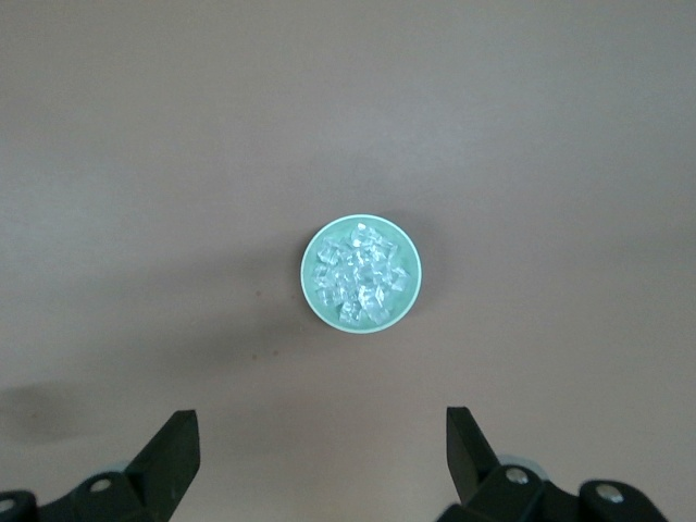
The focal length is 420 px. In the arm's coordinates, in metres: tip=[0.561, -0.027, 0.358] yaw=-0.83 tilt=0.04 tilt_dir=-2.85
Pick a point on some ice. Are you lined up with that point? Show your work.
Ice: at (359, 276)
Spot straight below the gripper: (342, 272)
Gap right in the image ≈ 0.019 m
Gap up in the image ≈ -0.004 m
Image right, in the arm's axes = (cos(yaw), sin(yaw)) = (cos(-0.83), sin(-0.83)) = (0.675, -0.738)
Image up, in the arm's axes = (-sin(yaw), cos(yaw)) = (0.738, 0.675)
Move = gap right × image right + gap up × image up = 0.019 × (0.675, -0.738) + (-0.004) × (0.738, 0.675) = (0.010, -0.017) m
Target = tip + move = (0.561, -0.027) + (0.010, -0.017) = (0.571, -0.044) m
Distance to move = √(0.010² + (-0.017)²) = 0.01972 m
Lined up (within 0.02 m)? 0.01972 < 0.02, so yes
